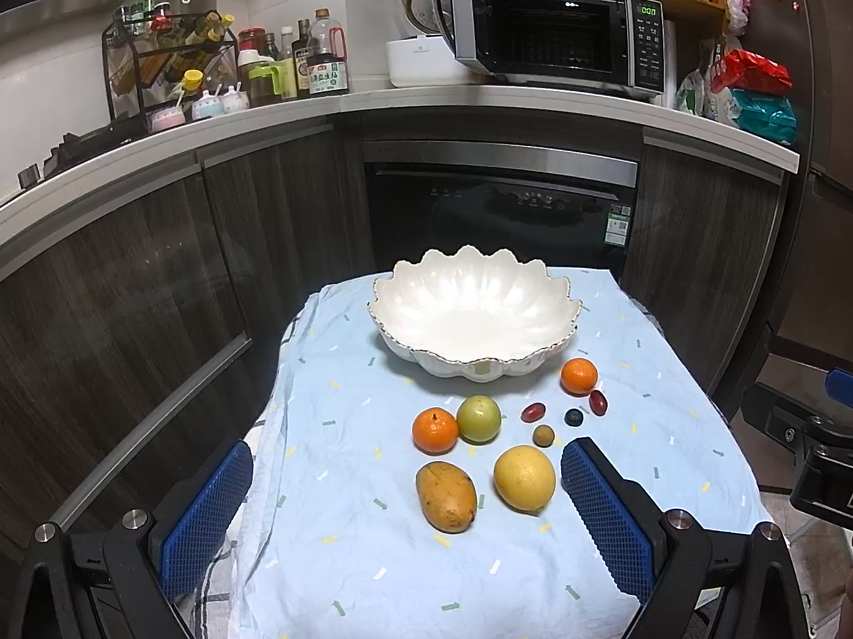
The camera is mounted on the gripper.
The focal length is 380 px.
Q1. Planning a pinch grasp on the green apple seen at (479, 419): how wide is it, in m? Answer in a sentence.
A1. Edge to edge, the green apple seen at (479, 419) spans 0.046 m.

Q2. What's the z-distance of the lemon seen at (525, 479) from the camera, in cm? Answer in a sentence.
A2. The range from the camera to the lemon seen at (525, 479) is 28.8 cm.

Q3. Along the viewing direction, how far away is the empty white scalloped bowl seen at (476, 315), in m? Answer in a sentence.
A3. The z-distance from the camera to the empty white scalloped bowl seen at (476, 315) is 0.559 m.

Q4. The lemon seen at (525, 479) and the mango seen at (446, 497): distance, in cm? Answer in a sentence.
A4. The real-world distance between the lemon seen at (525, 479) and the mango seen at (446, 497) is approximately 6.8 cm.

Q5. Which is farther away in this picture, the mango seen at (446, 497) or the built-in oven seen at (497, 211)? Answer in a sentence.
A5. Of the mango seen at (446, 497) and the built-in oven seen at (497, 211), the one with the larger depth is the built-in oven.

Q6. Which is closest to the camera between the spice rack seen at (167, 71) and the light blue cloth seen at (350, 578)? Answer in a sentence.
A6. Between the spice rack seen at (167, 71) and the light blue cloth seen at (350, 578), the one closer to the camera is the light blue cloth.

